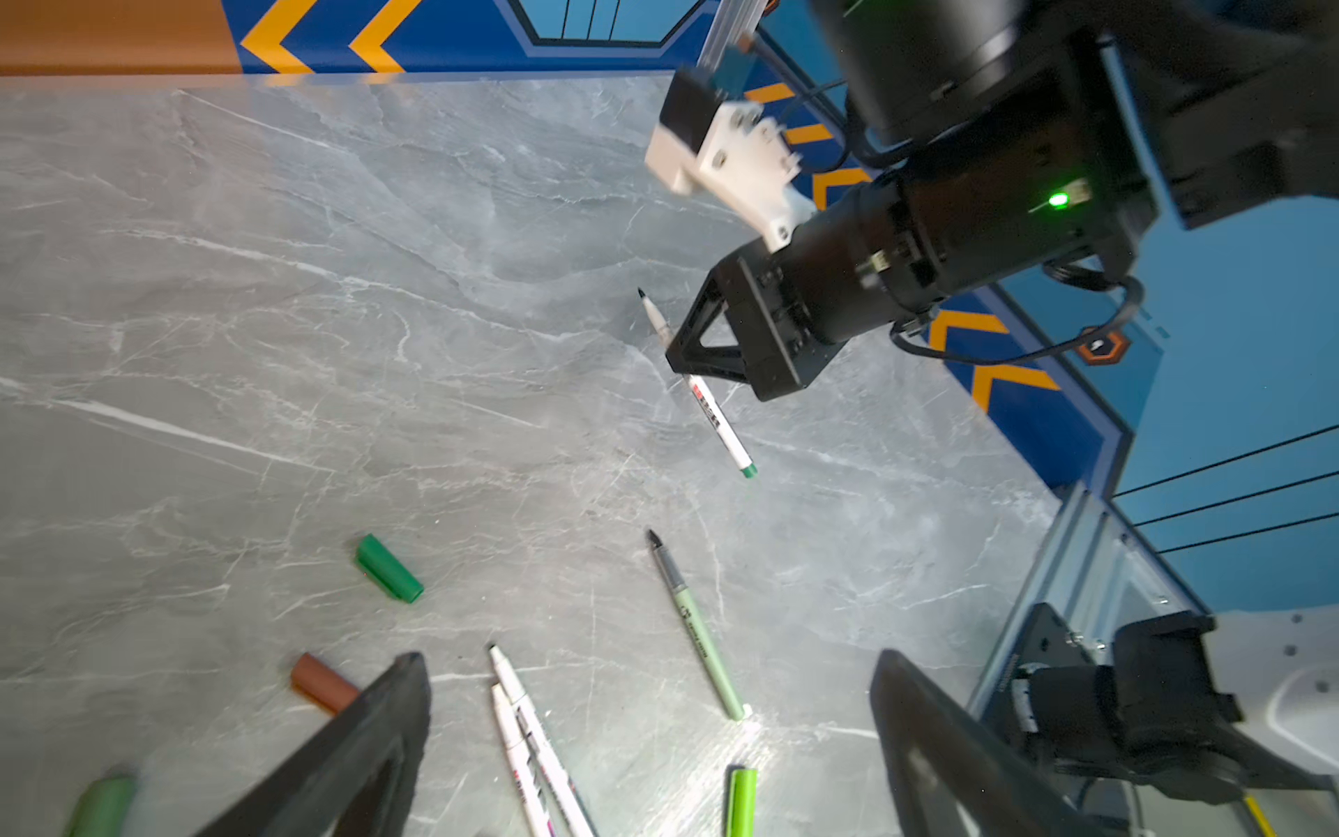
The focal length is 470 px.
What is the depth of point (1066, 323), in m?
0.530
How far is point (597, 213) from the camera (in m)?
0.467
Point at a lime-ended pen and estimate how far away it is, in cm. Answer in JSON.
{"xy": [676, 582], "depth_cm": 31.8}
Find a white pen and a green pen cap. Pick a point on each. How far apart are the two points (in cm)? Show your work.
White pen: at (560, 782), depth ~ 24.4 cm
Green pen cap: at (379, 562), depth ~ 25.7 cm
Difference in the image plane ~ 14.5 cm
Depth difference = 25.7 - 24.4 = 1.3 cm
Distance = sqrt(difference in the image plane**2 + depth difference**2) = sqrt(14.5**2 + 1.3**2) = 14.6 cm
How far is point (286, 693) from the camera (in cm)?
22.8
